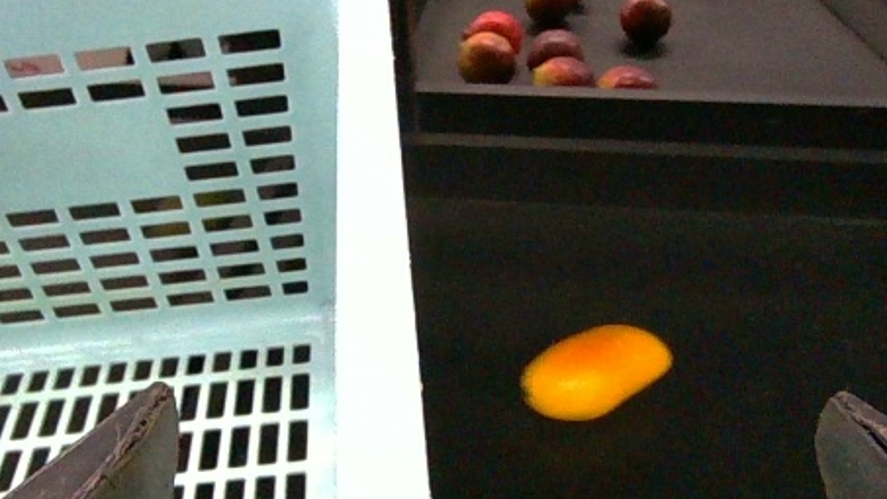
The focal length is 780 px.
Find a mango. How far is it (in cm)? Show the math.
Position in the image: (598, 368)
Edges: (575, 333), (614, 410)
Apparent size = √((614 - 575)² + (410 - 333)²) = 86 px
Physical size ≈ 6.0 cm
Distance from the camera = focal length · physical size / apparent size = 780 · 6.0 / 86 = 54.4 cm
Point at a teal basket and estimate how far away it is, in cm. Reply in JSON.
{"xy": [102, 155], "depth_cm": 34.1}
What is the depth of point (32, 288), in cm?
38.5
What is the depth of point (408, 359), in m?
0.173
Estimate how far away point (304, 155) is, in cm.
34.4
